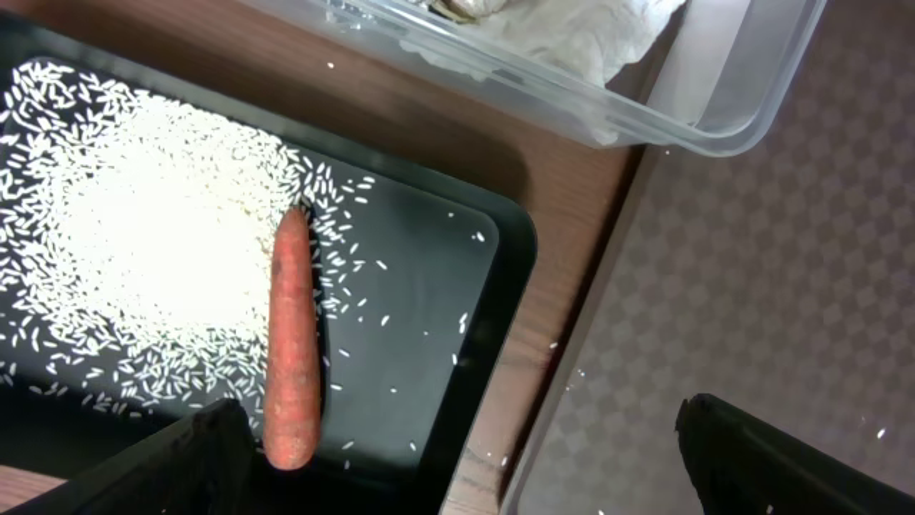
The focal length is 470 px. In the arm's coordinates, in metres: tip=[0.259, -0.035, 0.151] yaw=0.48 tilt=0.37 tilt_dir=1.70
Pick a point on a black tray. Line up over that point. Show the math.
Black tray: at (455, 273)
Where the gripper would land: (419, 288)
Error right in the image ≈ 0.019 m
Error up in the image ≈ 0.008 m
Image right, in the arm's axes = (cos(yaw), sin(yaw)) = (cos(0.48), sin(0.48)) = (0.887, 0.462)
Image up, in the arm's axes = (-sin(yaw), cos(yaw)) = (-0.462, 0.887)
Move = error right * image right + error up * image up = 0.019 * (0.887, 0.462) + 0.008 * (-0.462, 0.887) = (0.013, 0.016) m
New position = tip + move = (0.259, -0.035) + (0.013, 0.016) = (0.272, -0.019) m
Length of the move = sqrt(0.013^2 + 0.016^2) = 0.021 m
Already lined up (within 0.02 m)? 0.021 >= 0.02, so no
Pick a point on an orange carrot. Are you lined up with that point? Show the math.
Orange carrot: at (293, 374)
Where the gripper would land: (419, 288)
Error right in the image ≈ -0.063 m
Error up in the image ≈ -0.037 m
Image right, in the arm's axes = (cos(yaw), sin(yaw)) = (cos(0.48), sin(0.48)) = (0.887, 0.462)
Image up, in the arm's axes = (-sin(yaw), cos(yaw)) = (-0.462, 0.887)
Move = error right * image right + error up * image up = -0.063 * (0.887, 0.462) + (-0.037) * (-0.462, 0.887) = (-0.039, -0.062) m
New position = tip + move = (0.259, -0.035) + (-0.039, -0.062) = (0.220, -0.097) m
Length of the move = sqrt((-0.039)^2 + (-0.062)^2) = 0.073 m
Lined up (within 0.02 m)? 0.073 >= 0.02, so no
